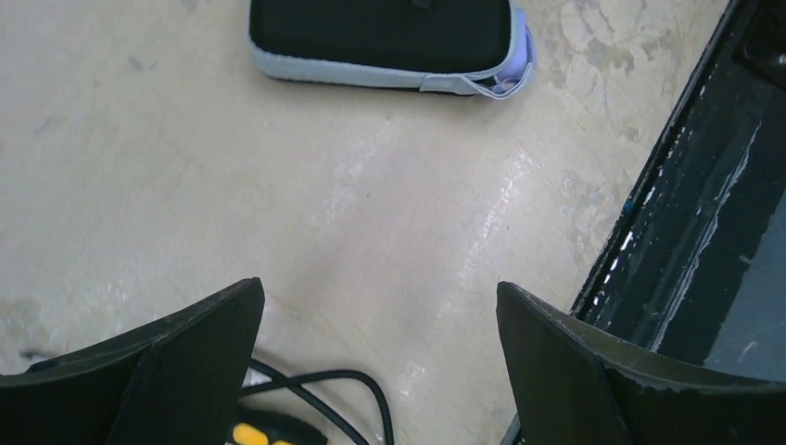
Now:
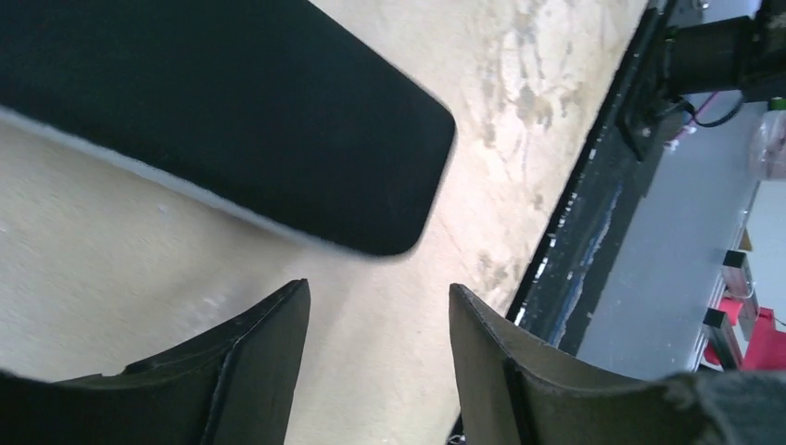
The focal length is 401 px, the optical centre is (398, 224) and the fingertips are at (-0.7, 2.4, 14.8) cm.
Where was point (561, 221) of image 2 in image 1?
[669, 153]
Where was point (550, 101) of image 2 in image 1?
[627, 48]
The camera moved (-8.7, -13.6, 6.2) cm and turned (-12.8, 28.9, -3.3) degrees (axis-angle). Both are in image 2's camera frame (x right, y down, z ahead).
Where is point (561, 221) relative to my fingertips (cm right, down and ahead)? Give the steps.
Match in image 1: (669, 153)
Lens distortion: small
Without the rotation = (669, 153) rotated by (12.8, -28.9, 3.3) degrees = (446, 84)
Disparity in y = 84 - 221 = -137 px
Pixels from centre = 84 - 224 = -140 px
Depth = (focal length * move down - pixels from centre * move ahead) / disparity = (401 * (-13.6) - (-140) * 6.2) / (-137) = (-5453.6 - (-868)) / (-137) = -4585.6 / (-137) = 33.5 cm
Right of the camera = (x - centre x) * depth / focal length = (561 - 398) * 33.5 / 401 = 13.6 cm
Down from the camera = (y - centre y) * depth / focal length = (221 - 224) * 33.5 / 401 = -0.3 cm
Offset = (right, down, depth) - fingertips = (13.6, -0.3, 33.5) - (-0.7, 2.4, 14.8) = (14.3, -2.7, 18.7) cm
Between the fingers? no
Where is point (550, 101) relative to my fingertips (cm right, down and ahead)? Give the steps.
Match in image 1: (627, 48)
Lens distortion: small
Without the rotation = (627, 48) rotated by (12.8, -28.9, 3.3) degrees = (427, -28)
Disparity in y = -28 - 101 = -129 px
Pixels from centre = -28 - 224 = -252 px
Depth = (focal length * move down - pixels from centre * move ahead) / disparity = (401 * (-13.6) - (-252) * 6.2) / (-129) = (-5453.6 - (-1562.4)) / (-129) = -3891.2 / (-129) = 30.2 cm
Right of the camera = (x - centre x) * depth / focal length = (550 - 398) * 30.2 / 401 = 11.4 cm
Down from the camera = (y - centre y) * depth / focal length = (101 - 224) * 30.2 / 401 = -9.3 cm
Offset = (right, down, depth) - fingertips = (11.4, -9.3, 30.2) - (-0.7, 2.4, 14.8) = (12.1, -11.7, 15.4) cm
Between the fingers? no
